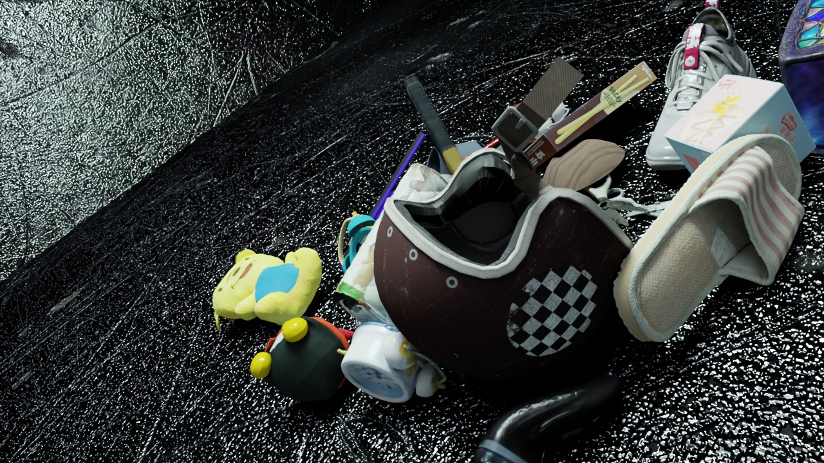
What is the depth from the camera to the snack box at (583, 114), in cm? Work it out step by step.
Edges: (526, 157), (649, 67)
Actual size parallel to the image plane ≈ 22.3 cm
Apparent size = √((649 - 526)² + (157 - 67)²) = 152 px
Focal length ≈ 590 px
Depth = focal length · actual size / apparent size = 590 · 22.3 / 152 = 86.6 cm
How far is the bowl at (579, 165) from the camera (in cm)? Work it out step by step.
Edges: (549, 185), (617, 145)
Actual size parallel to the image plane ≈ 10.7 cm
Apparent size = √((617 - 549)² + (185 - 145)²) = 79 px
Depth = focal length · actual size / apparent size = 590 · 10.7 / 79 = 79.9 cm
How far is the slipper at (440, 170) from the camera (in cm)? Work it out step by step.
Edges: (373, 216), (485, 150)
Actual size parallel to the image plane ≈ 20.8 cm
Apparent size = √((485 - 373)² + (216 - 150)²) = 130 px
Depth = focal length · actual size / apparent size = 590 · 20.8 / 130 = 94.4 cm
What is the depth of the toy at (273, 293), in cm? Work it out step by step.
Edges: (213, 290), (317, 289)
Actual size parallel to the image plane ≈ 16.1 cm
Apparent size = √((317 - 213)² + (290 - 289)²) = 104 px
Depth = focal length · actual size / apparent size = 590 · 16.1 / 104 = 91.3 cm
